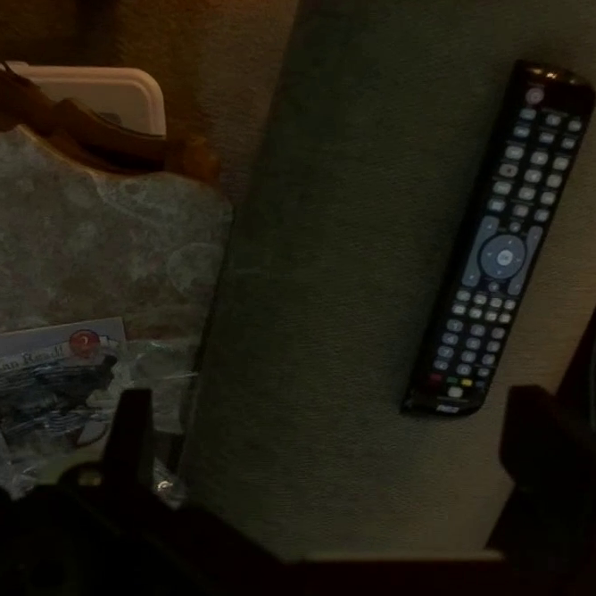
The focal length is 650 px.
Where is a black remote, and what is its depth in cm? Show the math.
Pixel: (548, 103)
Opposite edges: (443, 414), (560, 68)
Span in pixels = √((560 − 443)² + (414 − 68)²) = 365 px
True span ≈ 20.9 cm
Distance = focal length × true span / span in pixels = 650 × 20.9 / 365 = 37.2 cm
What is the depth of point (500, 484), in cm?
47.8
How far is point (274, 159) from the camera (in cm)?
44.3
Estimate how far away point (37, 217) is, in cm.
51.6
